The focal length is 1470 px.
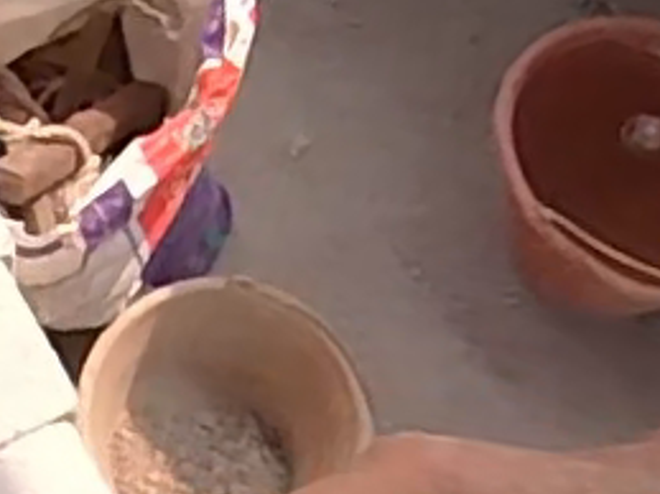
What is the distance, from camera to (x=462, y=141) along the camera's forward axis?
5.242 ft

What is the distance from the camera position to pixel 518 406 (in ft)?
4.83

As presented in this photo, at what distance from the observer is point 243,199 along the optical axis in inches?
59.49

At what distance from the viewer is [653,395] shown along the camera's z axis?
1487mm

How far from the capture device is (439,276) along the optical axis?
60.03 inches

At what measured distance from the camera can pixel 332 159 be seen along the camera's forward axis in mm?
1556

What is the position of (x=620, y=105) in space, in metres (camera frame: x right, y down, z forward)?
(0.269, -0.134, 1.433)

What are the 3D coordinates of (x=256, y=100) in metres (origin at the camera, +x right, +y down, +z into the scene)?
(-0.078, -0.155, 1.561)

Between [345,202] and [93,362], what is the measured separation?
1.172ft

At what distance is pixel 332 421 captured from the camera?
4.658 ft

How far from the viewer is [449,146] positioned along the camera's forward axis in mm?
1591

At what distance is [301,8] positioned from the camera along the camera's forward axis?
1.62 m

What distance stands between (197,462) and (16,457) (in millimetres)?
602

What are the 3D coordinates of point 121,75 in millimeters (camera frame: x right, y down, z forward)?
(-191, -158, 1336)

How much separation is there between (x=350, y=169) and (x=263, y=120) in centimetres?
10.4
